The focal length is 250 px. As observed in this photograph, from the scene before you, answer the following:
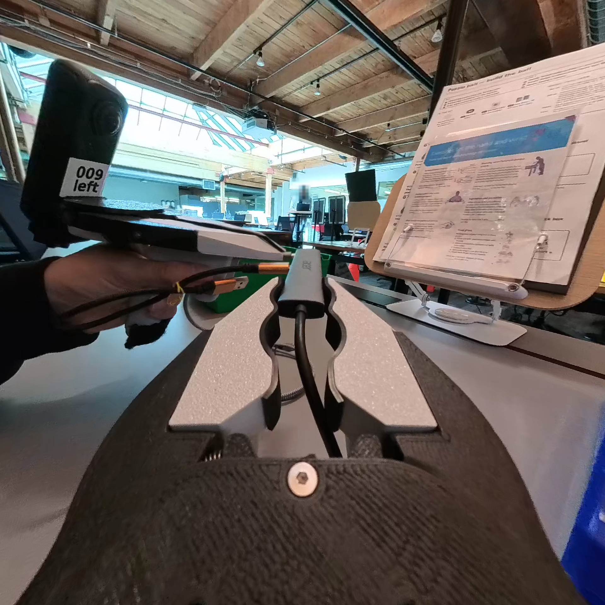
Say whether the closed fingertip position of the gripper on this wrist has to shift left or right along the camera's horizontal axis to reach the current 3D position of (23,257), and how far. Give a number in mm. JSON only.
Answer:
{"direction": "left", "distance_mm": 1015}

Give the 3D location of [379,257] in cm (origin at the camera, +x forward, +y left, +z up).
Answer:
(50.9, -15.4, 9.0)

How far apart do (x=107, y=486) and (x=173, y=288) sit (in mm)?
165

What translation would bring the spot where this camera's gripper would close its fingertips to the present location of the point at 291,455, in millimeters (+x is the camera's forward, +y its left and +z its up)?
(41, 8, -131)

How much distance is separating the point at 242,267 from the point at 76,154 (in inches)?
5.40

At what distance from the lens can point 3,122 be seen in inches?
133.80

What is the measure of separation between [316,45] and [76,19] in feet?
10.144

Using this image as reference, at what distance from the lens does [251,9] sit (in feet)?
9.696

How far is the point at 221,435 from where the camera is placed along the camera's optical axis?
0.063m

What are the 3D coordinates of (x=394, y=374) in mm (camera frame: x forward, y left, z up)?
(76, -28, -22)

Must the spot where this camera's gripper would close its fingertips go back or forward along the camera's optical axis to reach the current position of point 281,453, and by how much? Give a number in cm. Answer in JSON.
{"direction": "forward", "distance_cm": 4.2}

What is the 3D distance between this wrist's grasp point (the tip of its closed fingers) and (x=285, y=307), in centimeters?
3.8

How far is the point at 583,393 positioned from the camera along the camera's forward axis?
29.9 centimetres

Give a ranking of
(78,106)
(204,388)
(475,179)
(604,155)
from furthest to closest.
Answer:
(475,179) > (604,155) > (78,106) > (204,388)

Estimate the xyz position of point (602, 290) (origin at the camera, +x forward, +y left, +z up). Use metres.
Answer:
(1.122, -1.326, 0.054)

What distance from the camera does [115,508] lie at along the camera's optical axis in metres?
0.049

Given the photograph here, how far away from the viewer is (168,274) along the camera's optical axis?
19.4cm

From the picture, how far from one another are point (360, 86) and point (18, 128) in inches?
240.34

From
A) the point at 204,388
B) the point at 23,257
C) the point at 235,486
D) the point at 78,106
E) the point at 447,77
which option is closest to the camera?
the point at 235,486

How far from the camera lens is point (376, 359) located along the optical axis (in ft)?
0.268

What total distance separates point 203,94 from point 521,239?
6.112 m

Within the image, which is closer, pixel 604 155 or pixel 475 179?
pixel 604 155

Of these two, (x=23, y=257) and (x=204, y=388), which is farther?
(x=23, y=257)

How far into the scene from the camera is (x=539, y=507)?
0.551ft

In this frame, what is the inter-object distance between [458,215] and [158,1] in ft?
16.595

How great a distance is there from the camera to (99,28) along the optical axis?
122.98 inches

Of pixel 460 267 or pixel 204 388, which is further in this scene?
pixel 460 267
